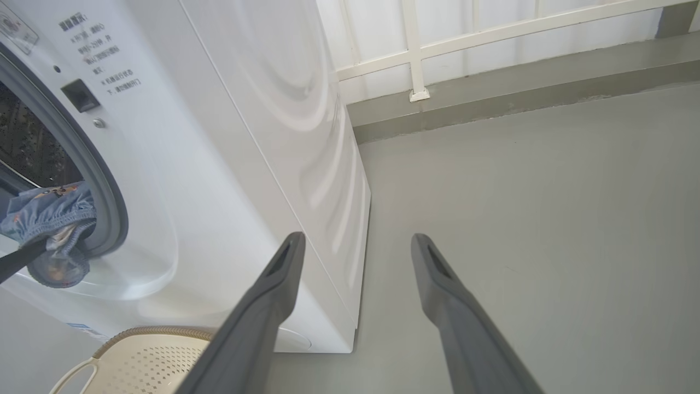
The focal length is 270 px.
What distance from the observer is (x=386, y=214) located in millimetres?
564

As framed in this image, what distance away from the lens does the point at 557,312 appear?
1.120ft

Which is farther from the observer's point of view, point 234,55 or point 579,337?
point 579,337

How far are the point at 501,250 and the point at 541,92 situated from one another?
0.468 metres

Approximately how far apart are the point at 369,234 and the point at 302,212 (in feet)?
0.934

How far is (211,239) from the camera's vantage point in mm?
225

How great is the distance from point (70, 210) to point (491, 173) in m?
0.651

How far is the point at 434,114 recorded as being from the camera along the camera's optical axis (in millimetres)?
707

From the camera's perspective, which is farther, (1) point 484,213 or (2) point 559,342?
(1) point 484,213

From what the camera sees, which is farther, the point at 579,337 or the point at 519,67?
the point at 519,67

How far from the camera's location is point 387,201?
0.590 meters

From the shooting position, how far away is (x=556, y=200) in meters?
0.465

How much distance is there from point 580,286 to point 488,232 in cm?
14.4

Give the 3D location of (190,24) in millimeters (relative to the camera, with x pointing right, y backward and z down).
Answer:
(-95, -156, -102)

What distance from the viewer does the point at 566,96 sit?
0.647m

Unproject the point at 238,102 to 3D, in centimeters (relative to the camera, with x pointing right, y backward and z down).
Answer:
(-8.1, -19.4, -6.7)

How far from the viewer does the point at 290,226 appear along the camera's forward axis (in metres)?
0.249

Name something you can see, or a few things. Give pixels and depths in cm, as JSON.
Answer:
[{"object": "white railing", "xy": [415, 54], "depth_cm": 68.5}, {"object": "low grey ledge", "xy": [519, 82], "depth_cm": 68.9}]
